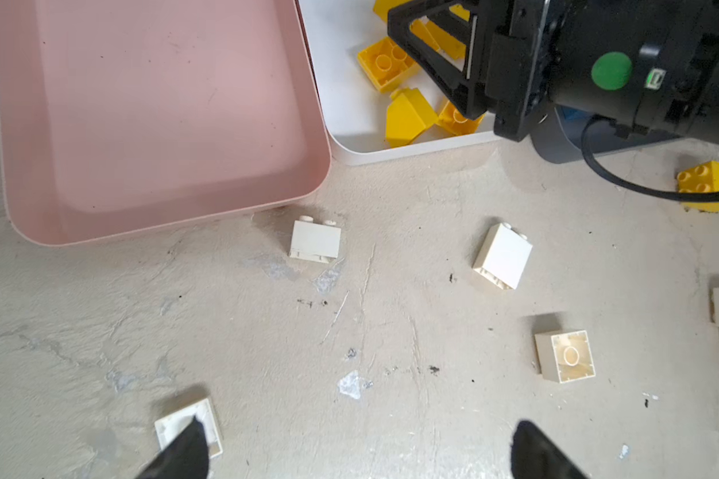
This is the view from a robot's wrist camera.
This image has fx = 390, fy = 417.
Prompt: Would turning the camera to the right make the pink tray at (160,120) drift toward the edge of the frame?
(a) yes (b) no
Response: (a)

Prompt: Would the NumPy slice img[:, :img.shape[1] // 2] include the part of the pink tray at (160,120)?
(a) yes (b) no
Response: (a)

